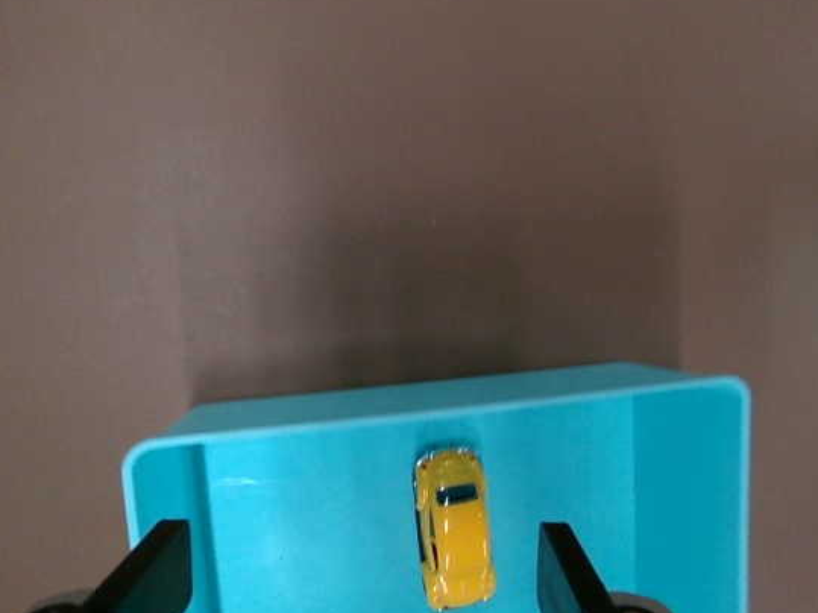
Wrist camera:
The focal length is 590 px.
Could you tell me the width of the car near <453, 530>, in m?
0.046
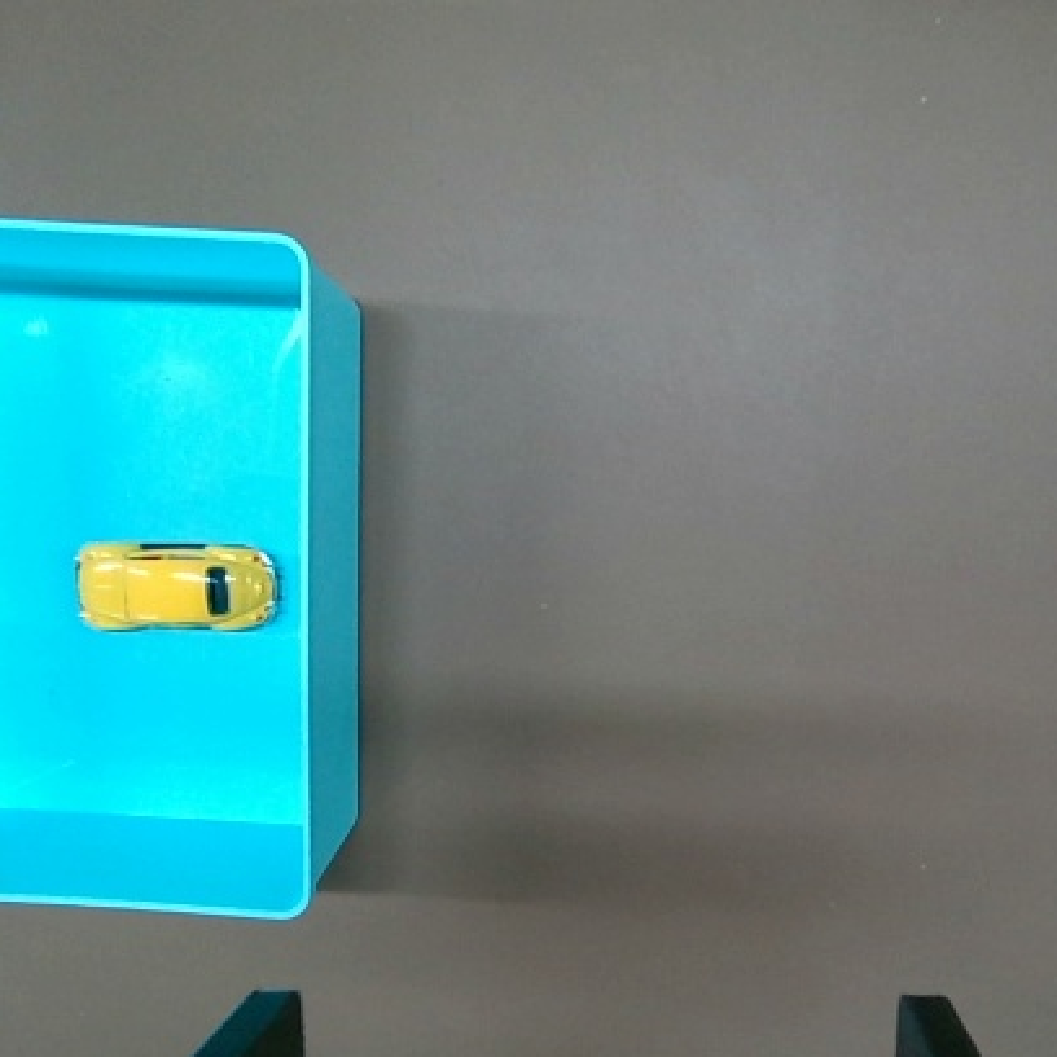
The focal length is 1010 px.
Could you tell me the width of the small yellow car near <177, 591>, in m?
0.043
